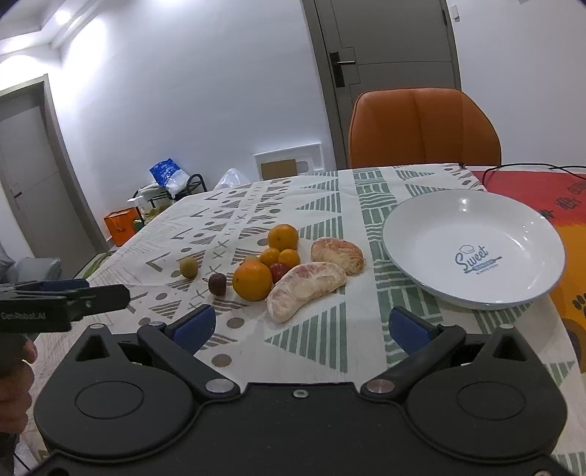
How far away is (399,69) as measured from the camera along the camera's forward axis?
132.3cm

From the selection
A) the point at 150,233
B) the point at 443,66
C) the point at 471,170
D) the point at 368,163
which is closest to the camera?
the point at 471,170

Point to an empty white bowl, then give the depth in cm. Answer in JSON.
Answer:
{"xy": [473, 252], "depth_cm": 25.7}

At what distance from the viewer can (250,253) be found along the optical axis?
1.178ft

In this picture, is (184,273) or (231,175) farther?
(231,175)

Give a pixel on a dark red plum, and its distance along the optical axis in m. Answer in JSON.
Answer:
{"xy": [217, 284], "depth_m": 0.292}

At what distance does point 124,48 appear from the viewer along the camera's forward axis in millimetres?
1410

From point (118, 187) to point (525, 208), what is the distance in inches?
109.56

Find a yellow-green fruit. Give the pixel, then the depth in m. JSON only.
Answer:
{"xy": [188, 267], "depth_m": 0.335}

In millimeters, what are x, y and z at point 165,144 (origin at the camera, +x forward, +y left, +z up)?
(1847, 1049, 761)

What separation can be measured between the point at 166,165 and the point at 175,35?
100.1 cm

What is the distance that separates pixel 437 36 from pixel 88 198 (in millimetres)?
3240

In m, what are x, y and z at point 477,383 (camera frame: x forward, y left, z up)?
(0.049, -0.043, -0.034)

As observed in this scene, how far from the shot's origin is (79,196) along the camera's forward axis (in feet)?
6.62

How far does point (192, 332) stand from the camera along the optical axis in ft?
0.35

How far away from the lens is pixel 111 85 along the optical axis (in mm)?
1595

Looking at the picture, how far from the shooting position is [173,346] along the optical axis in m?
0.07

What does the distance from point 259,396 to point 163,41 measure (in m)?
2.22

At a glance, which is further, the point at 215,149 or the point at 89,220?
the point at 89,220

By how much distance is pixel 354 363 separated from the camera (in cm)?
19.2
